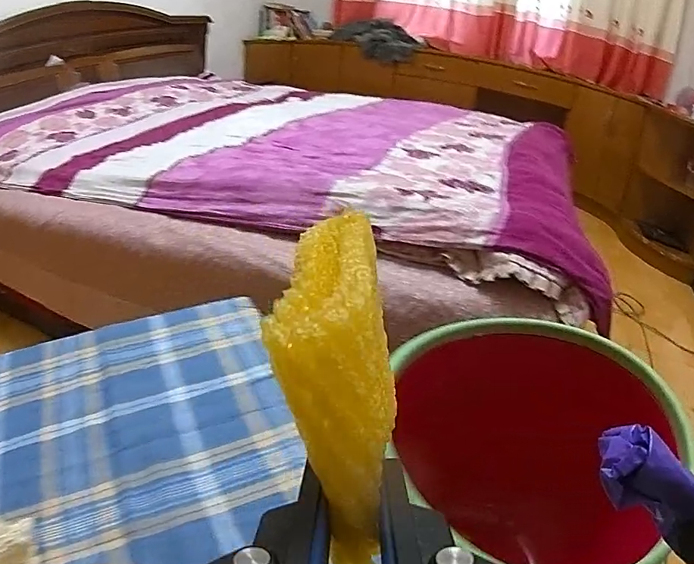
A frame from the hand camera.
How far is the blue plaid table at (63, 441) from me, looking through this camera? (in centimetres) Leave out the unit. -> 27.0
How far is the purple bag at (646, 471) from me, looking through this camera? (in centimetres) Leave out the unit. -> 13.9
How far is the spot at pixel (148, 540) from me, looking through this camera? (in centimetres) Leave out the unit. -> 21.6
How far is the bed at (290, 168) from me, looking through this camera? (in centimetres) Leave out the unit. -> 92.9
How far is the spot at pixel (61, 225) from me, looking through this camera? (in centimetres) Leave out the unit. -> 92.8
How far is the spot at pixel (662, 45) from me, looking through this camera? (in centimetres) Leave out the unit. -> 229.3
